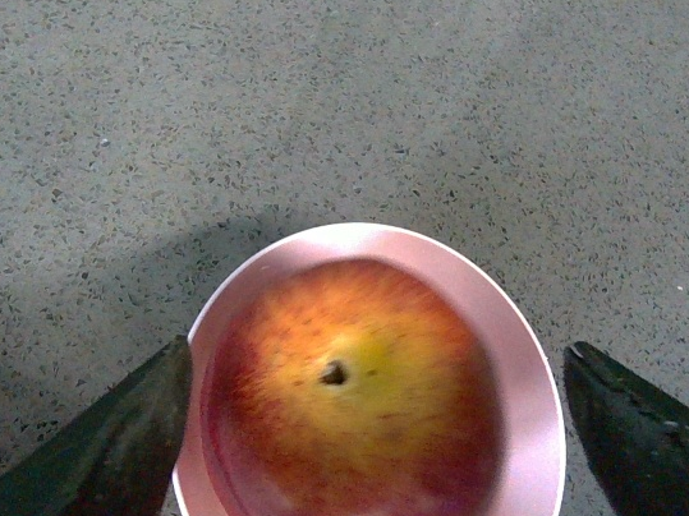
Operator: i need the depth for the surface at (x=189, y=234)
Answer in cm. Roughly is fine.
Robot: The surface at (x=189, y=234) sits about 20 cm away.
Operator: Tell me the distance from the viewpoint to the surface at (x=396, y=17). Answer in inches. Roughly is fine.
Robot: It's about 11 in away.
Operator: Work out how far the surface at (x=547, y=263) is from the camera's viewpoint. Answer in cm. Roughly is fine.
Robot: The depth is 23 cm.
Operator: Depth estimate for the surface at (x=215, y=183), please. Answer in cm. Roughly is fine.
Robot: It's about 21 cm away.
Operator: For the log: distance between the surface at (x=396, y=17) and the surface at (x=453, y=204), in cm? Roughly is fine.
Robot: I get 12 cm.
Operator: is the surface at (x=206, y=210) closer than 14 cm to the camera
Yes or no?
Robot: No
